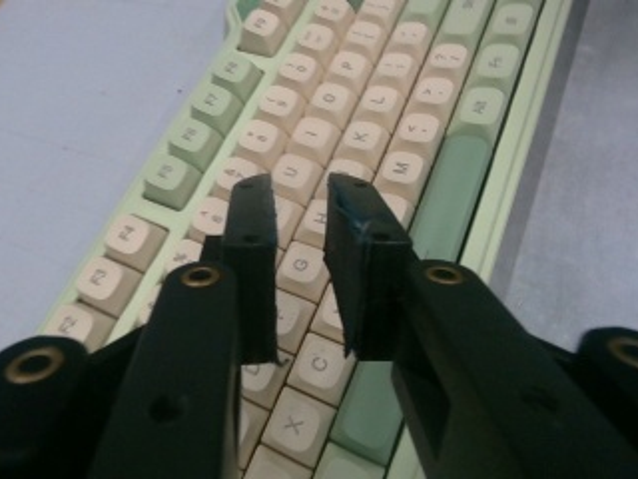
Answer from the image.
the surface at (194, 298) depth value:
3 in
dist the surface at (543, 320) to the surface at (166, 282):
5 in
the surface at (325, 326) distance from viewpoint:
5 in
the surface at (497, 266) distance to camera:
7 in
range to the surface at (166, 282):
3 in
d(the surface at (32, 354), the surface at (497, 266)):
6 in
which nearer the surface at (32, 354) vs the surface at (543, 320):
the surface at (32, 354)
